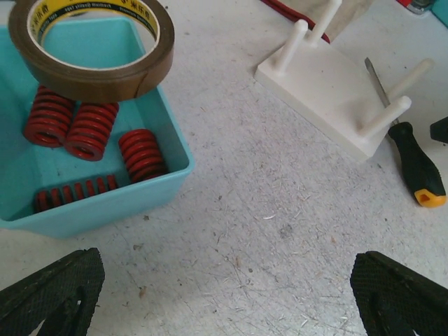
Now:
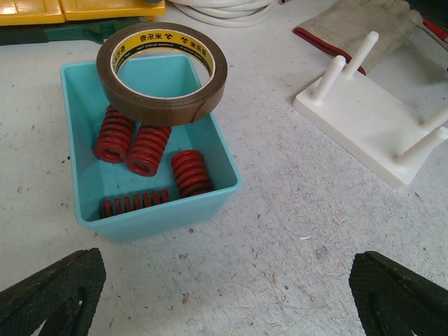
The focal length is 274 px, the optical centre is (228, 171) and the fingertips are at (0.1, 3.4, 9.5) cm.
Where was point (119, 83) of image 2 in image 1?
[40, 51]
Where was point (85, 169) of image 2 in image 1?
[17, 156]
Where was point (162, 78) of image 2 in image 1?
[100, 46]
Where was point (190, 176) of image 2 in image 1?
[140, 158]
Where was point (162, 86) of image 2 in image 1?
[99, 56]
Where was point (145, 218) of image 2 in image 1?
[92, 208]
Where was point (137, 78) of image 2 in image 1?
[69, 45]
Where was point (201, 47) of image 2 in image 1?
[143, 8]
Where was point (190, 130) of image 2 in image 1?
[140, 106]
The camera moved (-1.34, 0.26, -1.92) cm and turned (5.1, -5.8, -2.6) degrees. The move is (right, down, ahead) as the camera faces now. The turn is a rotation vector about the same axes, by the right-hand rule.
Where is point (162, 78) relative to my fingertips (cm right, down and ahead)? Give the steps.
Same point in image 1: (100, 46)
Lens distortion: small
Without the rotation = (100, 46) rotated by (-5.1, 5.8, 2.6) degrees = (141, 74)
Disparity in x = 141 − 162 = -21 px
Pixels from centre = 141 − 228 = -87 px
Depth = (focal length × move right − pixels from centre × move ahead) ÷ disparity = (274 × (-1.34) − (-87) × (-1.92)) ÷ (-21) = (-367.16 − 167.04) ÷ (-21) = -534.2 ÷ (-21) = 25.4 cm
Right of the camera = (x − centre x) × depth ÷ focal length = (162 − 228) × 25.4 ÷ 274 = -6.1 cm
Down from the camera = (y − centre y) × depth ÷ focal length = (78 − 171) × 25.4 ÷ 274 = -8.6 cm
From the fingertips = (right, down, depth) − fingertips = (-6.1, -8.6, 25.4) − (0.1, 3.4, 9.5) = (-6.2, -12.0, 15.9) cm
Is that point where the fingertips would close? no
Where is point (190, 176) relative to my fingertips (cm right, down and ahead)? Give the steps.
Same point in image 1: (140, 158)
Lens distortion: small
Without the rotation = (140, 158) rotated by (-5.1, 5.8, 2.6) degrees = (170, 179)
Disparity in x = 170 − 190 = -20 px
Pixels from centre = 170 − 228 = -58 px
Depth = (focal length × move right − pixels from centre × move ahead) ÷ disparity = (274 × (-1.34) − (-58) × (-1.92)) ÷ (-20) = (-367.16 − 111.36) ÷ (-20) = -478.52 ÷ (-20) = 23.9 cm
Right of the camera = (x − centre x) × depth ÷ focal length = (190 − 228) × 23.9 ÷ 274 = -3.3 cm
Down from the camera = (y − centre y) × depth ÷ focal length = (176 − 171) × 23.9 ÷ 274 = 0.4 cm
From the fingertips = (right, down, depth) − fingertips = (-3.3, 0.4, 23.9) − (0.1, 3.4, 9.5) = (-3.4, -3.0, 14.4) cm
Is that point where the fingertips would close? no
